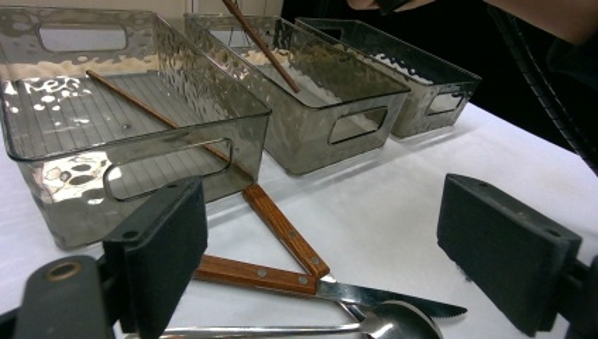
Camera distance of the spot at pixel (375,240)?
256 mm
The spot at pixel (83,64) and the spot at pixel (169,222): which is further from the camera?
the spot at pixel (83,64)
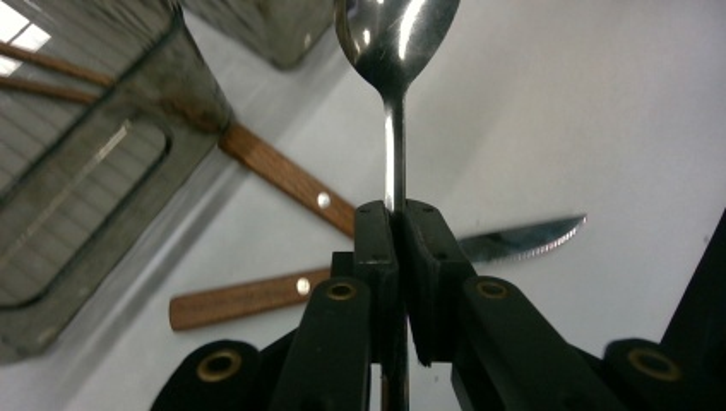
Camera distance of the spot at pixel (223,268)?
181 mm
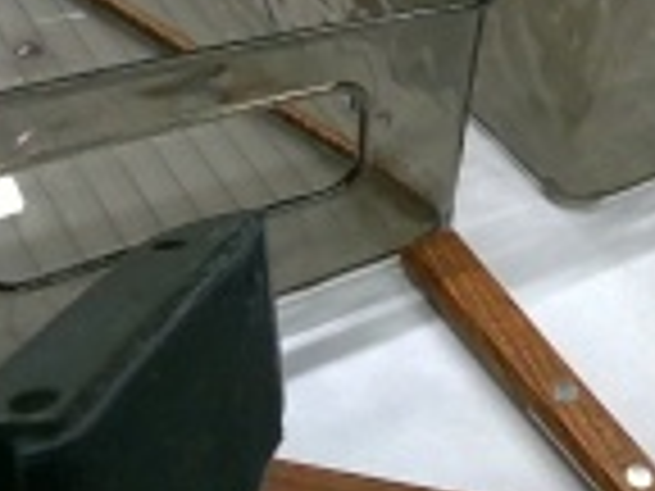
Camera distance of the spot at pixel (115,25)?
348 mm
